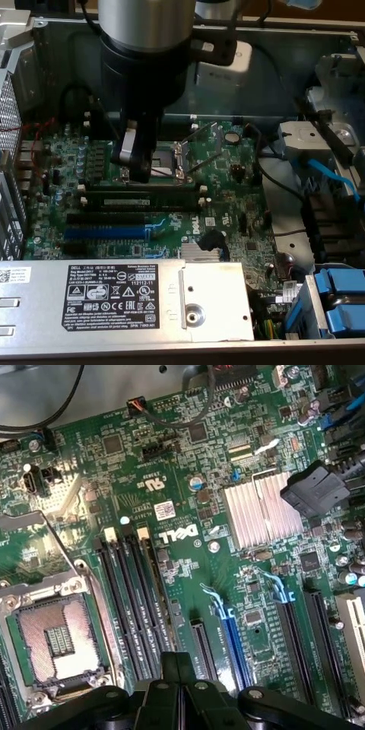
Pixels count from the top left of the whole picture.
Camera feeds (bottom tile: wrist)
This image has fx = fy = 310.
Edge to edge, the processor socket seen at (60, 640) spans two inches.
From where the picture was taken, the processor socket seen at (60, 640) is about nine inches away.
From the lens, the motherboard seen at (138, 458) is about eight inches away.
